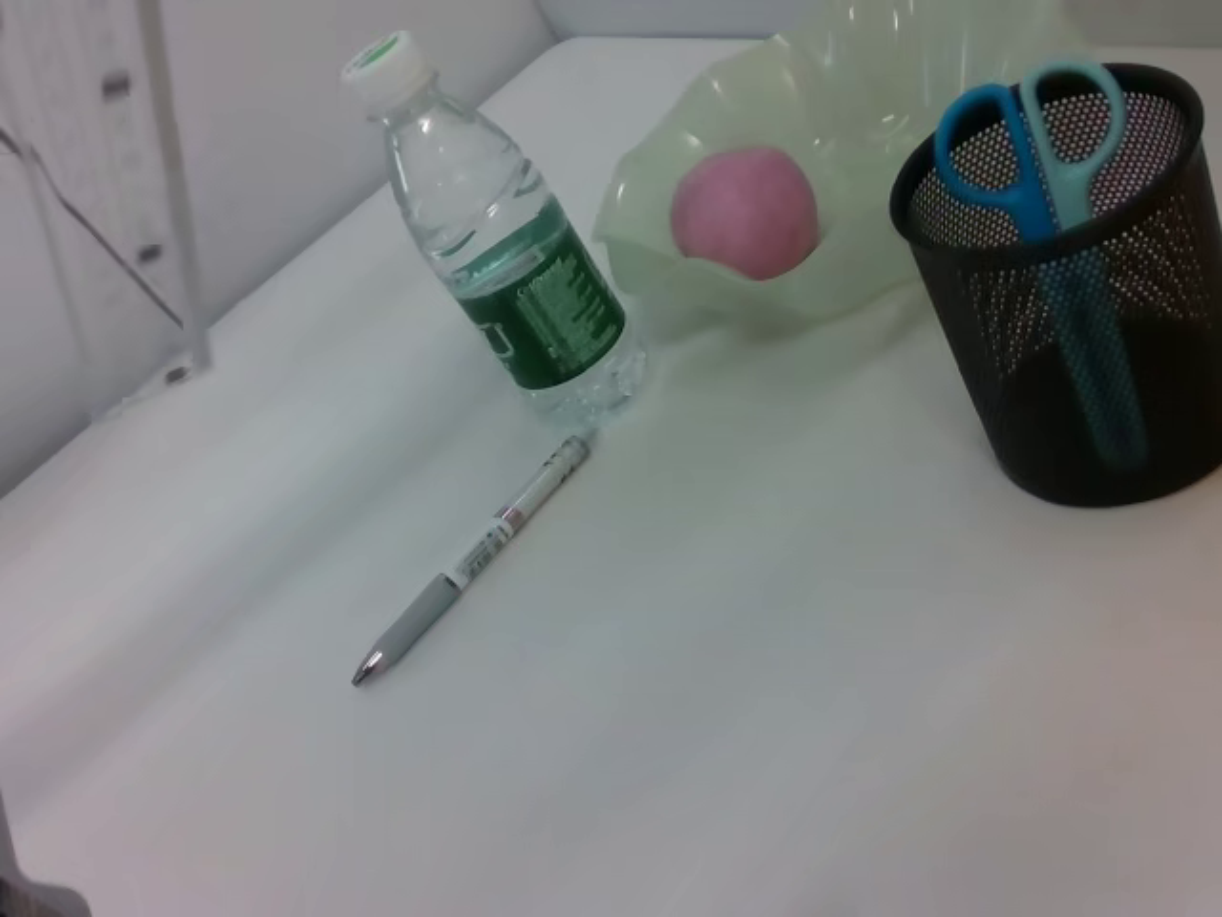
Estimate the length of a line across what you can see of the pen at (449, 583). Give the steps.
Physical size: about 14.2 cm
Edge pixels: (354, 685), (589, 437)
Size in the image = sqrt((589 - 354)^2 + (685 - 437)^2) = 342 px
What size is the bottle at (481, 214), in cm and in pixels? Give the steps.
Physical size: about 18.0 cm
Edge pixels: (371, 44), (610, 413)
Size in the image = sqrt((610 - 371)^2 + (413 - 44)^2) = 440 px
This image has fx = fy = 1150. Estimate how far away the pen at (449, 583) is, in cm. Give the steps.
Depth = focal length * physical size / size in the image = 1150 * 14.2 / 342 = 47.7 cm
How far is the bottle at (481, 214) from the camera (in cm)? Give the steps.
Depth = focal length * physical size / size in the image = 1150 * 18.0 / 440 = 47.0 cm
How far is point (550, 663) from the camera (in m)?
0.425
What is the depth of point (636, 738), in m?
0.380
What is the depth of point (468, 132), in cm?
45.3
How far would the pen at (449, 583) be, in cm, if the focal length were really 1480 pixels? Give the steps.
Depth = focal length * physical size / size in the image = 1480 * 14.2 / 342 = 61.5 cm
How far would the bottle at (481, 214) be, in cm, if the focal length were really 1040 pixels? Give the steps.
Depth = focal length * physical size / size in the image = 1040 * 18.0 / 440 = 42.5 cm
